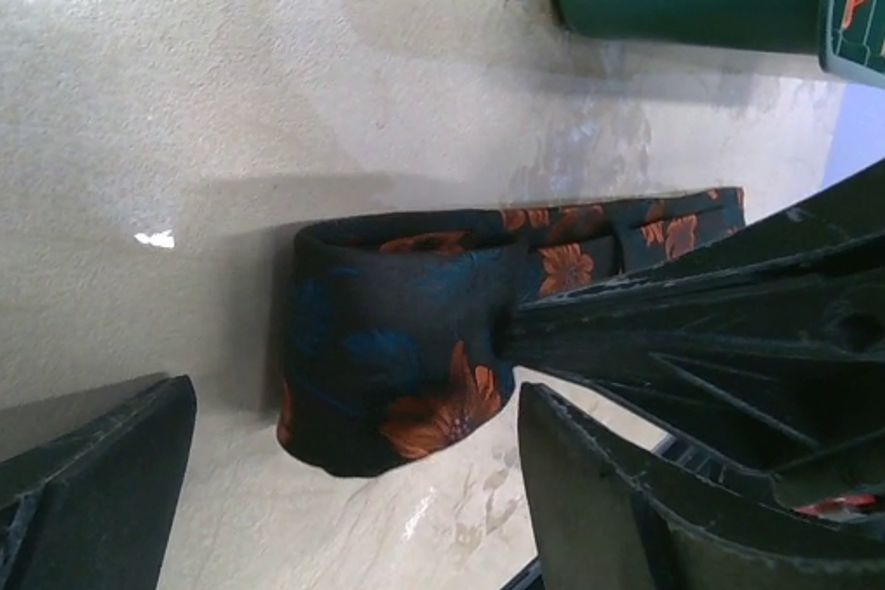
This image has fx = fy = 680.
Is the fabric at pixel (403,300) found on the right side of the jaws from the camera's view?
yes
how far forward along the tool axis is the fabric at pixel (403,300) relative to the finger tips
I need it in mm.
14 mm forward.
